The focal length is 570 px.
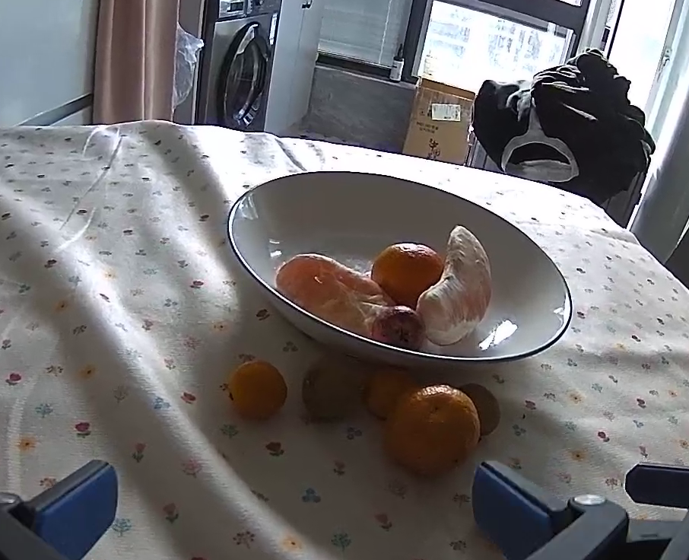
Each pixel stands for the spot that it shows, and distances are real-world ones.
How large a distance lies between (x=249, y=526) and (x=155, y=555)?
1.42 inches

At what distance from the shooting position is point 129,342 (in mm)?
255

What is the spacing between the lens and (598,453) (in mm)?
266

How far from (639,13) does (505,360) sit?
2.125 metres

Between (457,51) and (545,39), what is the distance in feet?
1.525

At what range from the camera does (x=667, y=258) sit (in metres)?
1.297

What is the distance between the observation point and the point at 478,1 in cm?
250.7

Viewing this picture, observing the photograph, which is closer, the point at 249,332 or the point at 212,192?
the point at 249,332

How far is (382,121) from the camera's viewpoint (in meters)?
2.809

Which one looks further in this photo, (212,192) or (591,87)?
(591,87)

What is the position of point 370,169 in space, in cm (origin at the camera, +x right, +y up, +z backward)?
(2.6, 10.6, -53.4)

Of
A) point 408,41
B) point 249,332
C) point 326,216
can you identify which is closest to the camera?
point 249,332

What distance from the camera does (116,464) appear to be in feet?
0.671

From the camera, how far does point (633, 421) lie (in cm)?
29.4

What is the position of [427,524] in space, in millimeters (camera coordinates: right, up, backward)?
(35, -98, -212)

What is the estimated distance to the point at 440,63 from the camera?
275.7cm

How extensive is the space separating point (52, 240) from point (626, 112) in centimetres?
127.1

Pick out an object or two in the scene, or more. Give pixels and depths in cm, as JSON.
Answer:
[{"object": "orange", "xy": [432, 428], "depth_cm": 22.0}]
